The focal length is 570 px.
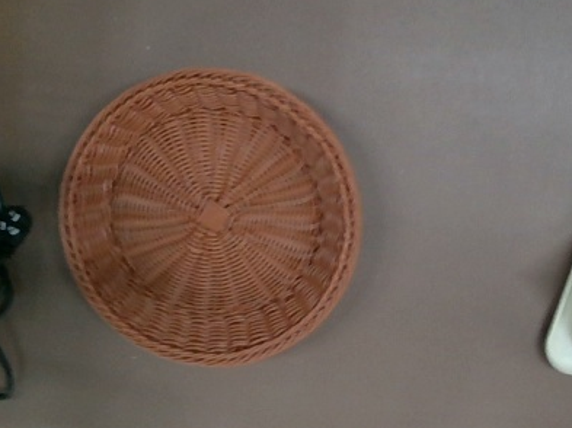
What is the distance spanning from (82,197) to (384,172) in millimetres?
305

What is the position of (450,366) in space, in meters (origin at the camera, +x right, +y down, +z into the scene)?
(0.181, 0.168, 0.621)

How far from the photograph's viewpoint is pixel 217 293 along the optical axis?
596 mm

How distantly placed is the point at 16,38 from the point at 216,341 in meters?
0.369

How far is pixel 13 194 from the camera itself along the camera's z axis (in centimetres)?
59.8

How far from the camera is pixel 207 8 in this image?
0.559 metres

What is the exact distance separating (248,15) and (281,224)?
0.211 meters

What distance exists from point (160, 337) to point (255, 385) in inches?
5.05

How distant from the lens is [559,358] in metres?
0.611

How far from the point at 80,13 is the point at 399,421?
0.553 meters

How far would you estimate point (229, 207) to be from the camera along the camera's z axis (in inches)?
22.79

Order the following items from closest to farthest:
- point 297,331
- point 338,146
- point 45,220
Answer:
point 338,146, point 297,331, point 45,220

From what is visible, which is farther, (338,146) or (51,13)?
(51,13)

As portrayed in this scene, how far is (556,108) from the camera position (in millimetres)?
568

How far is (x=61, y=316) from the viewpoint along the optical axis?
2.042 ft

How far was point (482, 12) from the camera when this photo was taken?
554mm

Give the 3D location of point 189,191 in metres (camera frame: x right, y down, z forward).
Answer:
(-0.099, -0.023, 0.578)

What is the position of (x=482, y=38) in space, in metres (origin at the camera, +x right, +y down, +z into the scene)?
(0.193, -0.172, 0.558)

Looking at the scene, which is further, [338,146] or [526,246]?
[526,246]

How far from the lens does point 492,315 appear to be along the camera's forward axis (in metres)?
0.609

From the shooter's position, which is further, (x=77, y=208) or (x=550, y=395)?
(x=550, y=395)

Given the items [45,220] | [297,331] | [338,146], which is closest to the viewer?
[338,146]

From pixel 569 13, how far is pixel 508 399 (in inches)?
16.08
